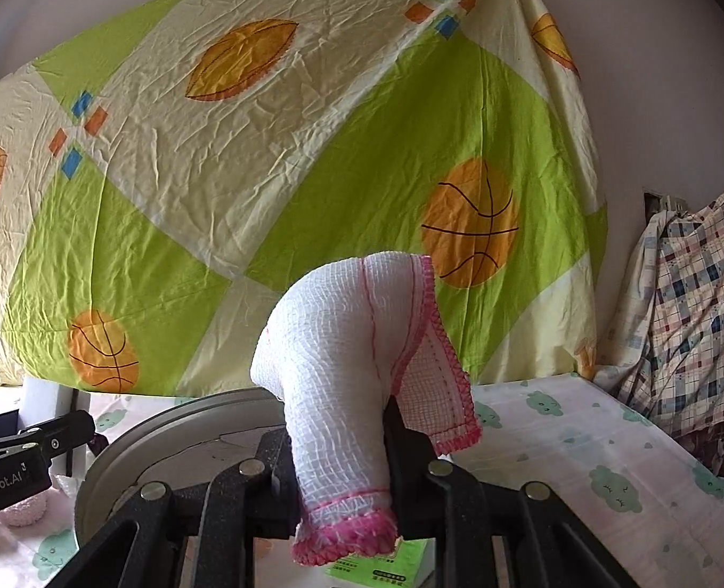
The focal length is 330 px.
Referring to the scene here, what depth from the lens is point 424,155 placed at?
0.379 metres

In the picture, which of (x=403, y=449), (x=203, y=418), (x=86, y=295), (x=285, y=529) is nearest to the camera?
(x=285, y=529)

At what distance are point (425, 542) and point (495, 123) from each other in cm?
45.1

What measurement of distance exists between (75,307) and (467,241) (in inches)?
22.12

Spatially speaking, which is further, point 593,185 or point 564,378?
point 564,378

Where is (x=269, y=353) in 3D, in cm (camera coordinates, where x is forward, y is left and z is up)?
(11.9, 3.5, -2.2)

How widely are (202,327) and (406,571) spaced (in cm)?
36.9

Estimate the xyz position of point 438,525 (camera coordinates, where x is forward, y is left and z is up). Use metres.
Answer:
(0.063, -0.020, -0.055)

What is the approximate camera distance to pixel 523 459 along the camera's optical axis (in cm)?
25.9

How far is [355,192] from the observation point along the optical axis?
0.380 meters

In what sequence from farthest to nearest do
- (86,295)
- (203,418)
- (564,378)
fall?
(564,378) → (86,295) → (203,418)

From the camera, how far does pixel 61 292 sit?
339 millimetres

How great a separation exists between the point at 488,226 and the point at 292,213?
24.3cm

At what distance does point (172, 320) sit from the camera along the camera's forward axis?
0.379m

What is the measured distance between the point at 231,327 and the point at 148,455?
0.203 m

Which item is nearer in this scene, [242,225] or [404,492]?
[404,492]

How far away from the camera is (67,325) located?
0.351 m

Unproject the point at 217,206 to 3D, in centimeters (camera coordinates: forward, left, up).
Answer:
(35.3, 16.9, 10.7)

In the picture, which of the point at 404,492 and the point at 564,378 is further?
the point at 564,378

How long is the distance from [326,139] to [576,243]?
34.0 centimetres

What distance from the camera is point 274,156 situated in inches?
13.77

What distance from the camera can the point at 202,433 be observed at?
283 millimetres

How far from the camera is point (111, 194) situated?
12.90 inches
